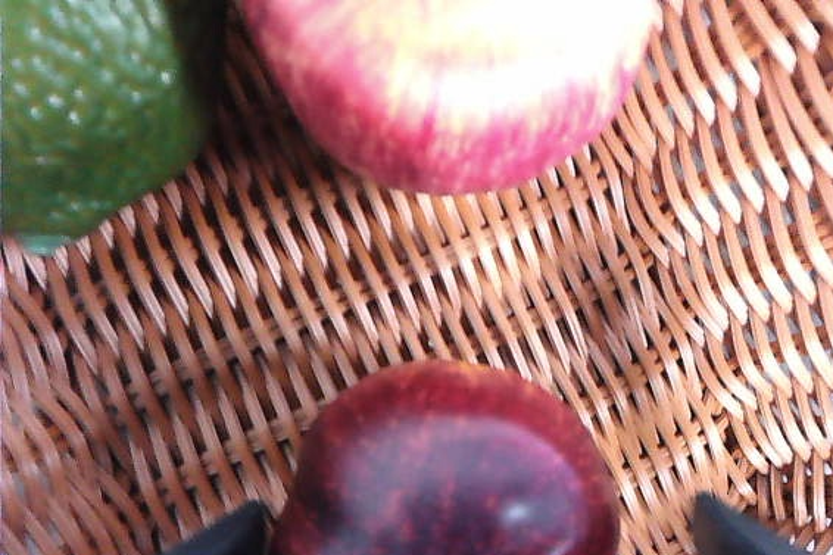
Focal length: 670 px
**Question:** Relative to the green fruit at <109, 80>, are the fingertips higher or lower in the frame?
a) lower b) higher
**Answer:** a

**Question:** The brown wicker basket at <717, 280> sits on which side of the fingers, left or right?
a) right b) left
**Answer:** a

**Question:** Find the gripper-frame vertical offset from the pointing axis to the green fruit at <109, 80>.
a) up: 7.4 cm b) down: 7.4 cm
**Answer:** a

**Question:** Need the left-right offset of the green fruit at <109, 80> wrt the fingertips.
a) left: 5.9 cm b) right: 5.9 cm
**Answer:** a

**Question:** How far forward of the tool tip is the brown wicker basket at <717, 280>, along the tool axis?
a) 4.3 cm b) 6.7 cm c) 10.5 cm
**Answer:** a

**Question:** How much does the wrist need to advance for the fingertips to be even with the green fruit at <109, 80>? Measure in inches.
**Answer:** 0.3 in.

